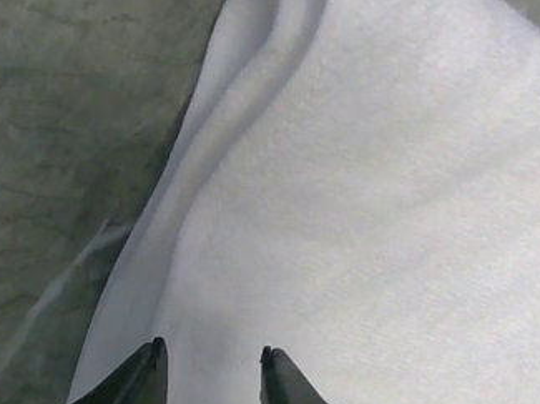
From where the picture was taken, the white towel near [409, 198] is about 20.0 cm away.
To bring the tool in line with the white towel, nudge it right.
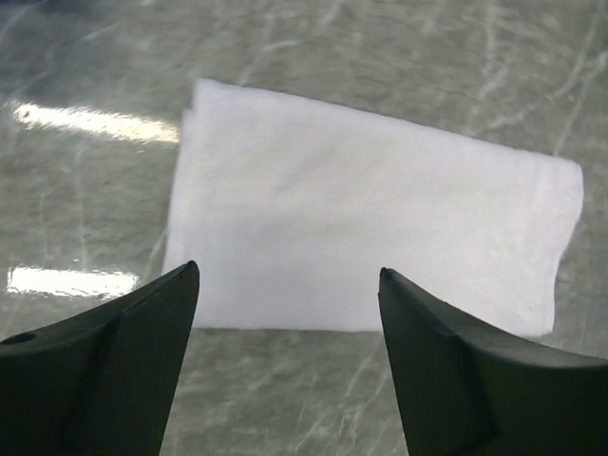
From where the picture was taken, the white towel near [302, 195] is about 28.1 cm away.
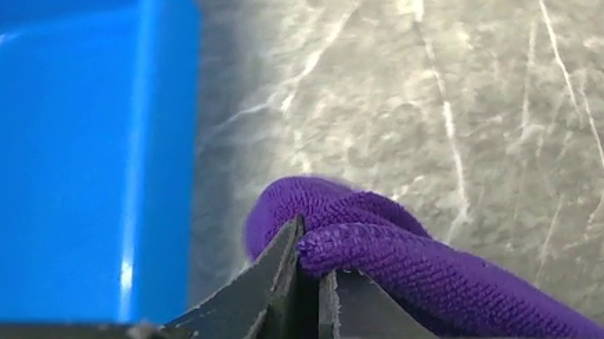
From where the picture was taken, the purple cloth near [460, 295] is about 11.6 cm away.
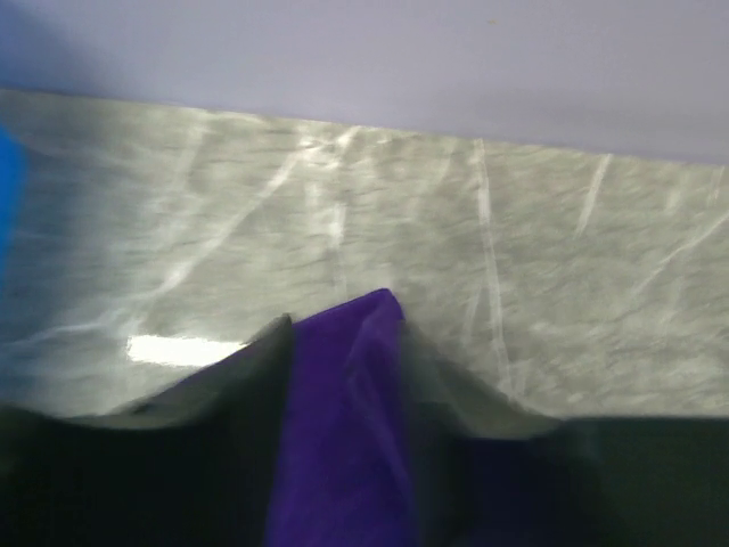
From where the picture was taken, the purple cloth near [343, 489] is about 25.3 cm away.
